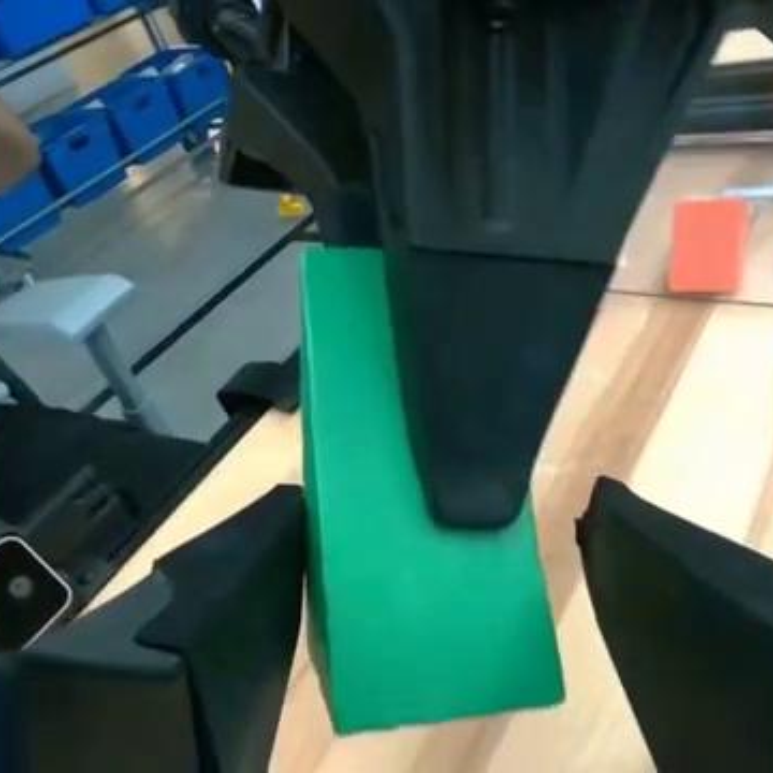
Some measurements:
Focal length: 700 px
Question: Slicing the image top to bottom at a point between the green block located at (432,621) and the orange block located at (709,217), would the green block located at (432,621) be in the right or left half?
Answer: left

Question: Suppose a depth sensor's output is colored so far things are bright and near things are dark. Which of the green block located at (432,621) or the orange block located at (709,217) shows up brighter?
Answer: the orange block

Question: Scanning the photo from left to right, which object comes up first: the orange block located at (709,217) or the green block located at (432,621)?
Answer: the green block

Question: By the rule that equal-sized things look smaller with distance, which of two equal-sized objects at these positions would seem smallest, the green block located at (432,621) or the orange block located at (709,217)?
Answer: the orange block

